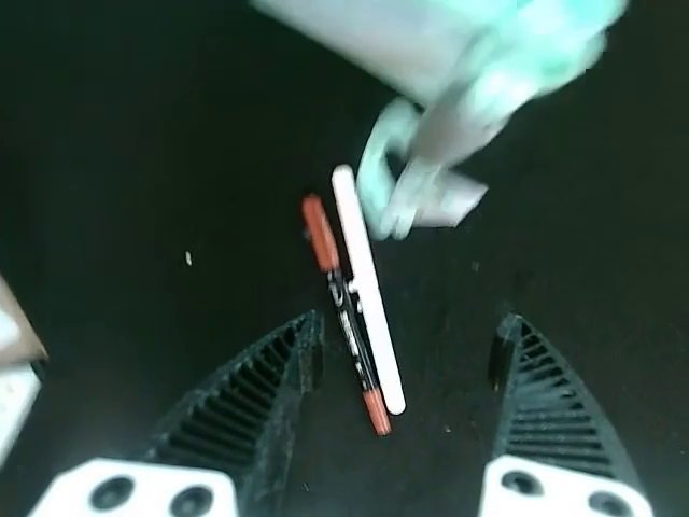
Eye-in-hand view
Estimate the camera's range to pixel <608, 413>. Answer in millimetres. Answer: About 311 millimeters from the camera.
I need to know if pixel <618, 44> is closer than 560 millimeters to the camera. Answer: Yes.
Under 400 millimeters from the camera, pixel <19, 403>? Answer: Yes.
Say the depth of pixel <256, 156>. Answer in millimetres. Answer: Pixel <256, 156> sits about 279 millimeters away.
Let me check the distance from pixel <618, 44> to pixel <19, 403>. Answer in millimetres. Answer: Straight line: 411 millimeters.
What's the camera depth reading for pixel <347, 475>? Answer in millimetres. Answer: I'd say 291 millimeters.
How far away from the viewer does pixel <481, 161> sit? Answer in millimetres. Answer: Its depth is about 298 millimeters.
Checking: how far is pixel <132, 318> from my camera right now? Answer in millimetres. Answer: Approximately 273 millimeters.
